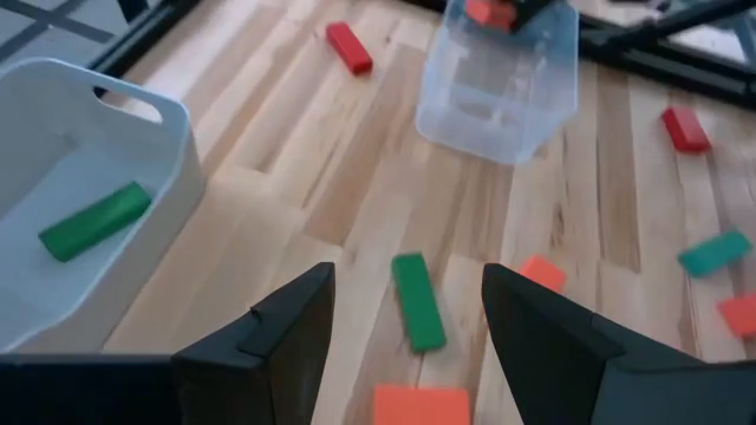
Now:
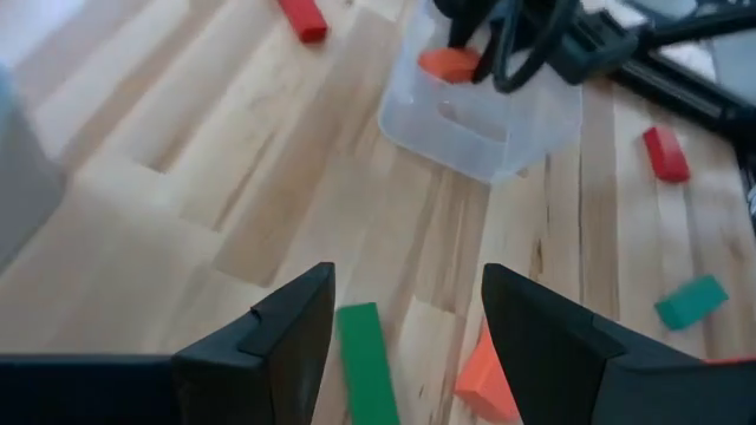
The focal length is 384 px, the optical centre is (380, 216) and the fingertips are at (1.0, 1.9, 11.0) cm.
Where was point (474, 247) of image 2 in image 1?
[501, 214]
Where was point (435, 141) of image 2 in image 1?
[462, 135]
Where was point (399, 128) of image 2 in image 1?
[433, 128]
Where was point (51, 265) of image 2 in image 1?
[201, 236]
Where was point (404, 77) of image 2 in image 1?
[433, 89]
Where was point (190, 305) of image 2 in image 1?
[289, 259]
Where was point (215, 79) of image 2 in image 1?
[294, 108]
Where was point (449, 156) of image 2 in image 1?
[474, 145]
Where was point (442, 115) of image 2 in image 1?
[464, 113]
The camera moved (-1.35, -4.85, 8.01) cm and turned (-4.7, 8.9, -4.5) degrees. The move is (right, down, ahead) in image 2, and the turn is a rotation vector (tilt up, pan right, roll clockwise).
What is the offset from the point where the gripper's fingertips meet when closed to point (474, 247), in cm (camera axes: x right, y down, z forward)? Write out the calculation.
Same point in image 1: (501, 214)
Lens distortion: small
Without the rotation = (501, 214) rotated by (4.7, -8.9, 4.5) degrees = (439, 190)
Parallax in y = 190 - 247 = -57 px
Pixels from centre = 190 - 216 = -26 px
Depth = (focal length · move down - pixels from centre · move ahead) / parallax = (384 · (-4.85) - (-26) · 8.01) / (-57) = (-1862.4 - (-208.26)) / (-57) = -1654.14 / (-57) = 29.0 cm
Right of the camera = (x - centre x) · depth / focal length = (474 - 380) · 29.0 / 384 = 7.1 cm
Down from the camera = (y - centre y) · depth / focal length = (247 - 216) · 29.0 / 384 = 2.3 cm
Offset = (right, down, depth) - fingertips = (7.1, 2.3, 29.0) - (1.0, 1.9, 11.0) = (6.1, 0.4, 18.0) cm
Between the fingers? no
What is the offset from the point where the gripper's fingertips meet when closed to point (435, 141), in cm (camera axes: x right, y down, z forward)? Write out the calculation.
Same point in image 1: (462, 135)
Lens distortion: small
Without the rotation = (462, 135) rotated by (4.7, -8.9, 4.5) degrees = (409, 108)
Parallax in y = 108 - 141 = -33 px
Pixels from centre = 108 - 216 = -108 px
Depth = (focal length · move down - pixels from centre · move ahead) / parallax = (384 · (-4.85) - (-108) · 8.01) / (-33) = (-1862.4 - (-865.08)) / (-33) = -997.32 / (-33) = 30.2 cm
Right of the camera = (x - centre x) · depth / focal length = (435 - 380) · 30.2 / 384 = 4.3 cm
Down from the camera = (y - centre y) · depth / focal length = (141 - 216) · 30.2 / 384 = -5.9 cm
Offset = (right, down, depth) - fingertips = (4.3, -5.9, 30.2) - (1.0, 1.9, 11.0) = (3.3, -7.8, 19.2) cm
Between the fingers? no
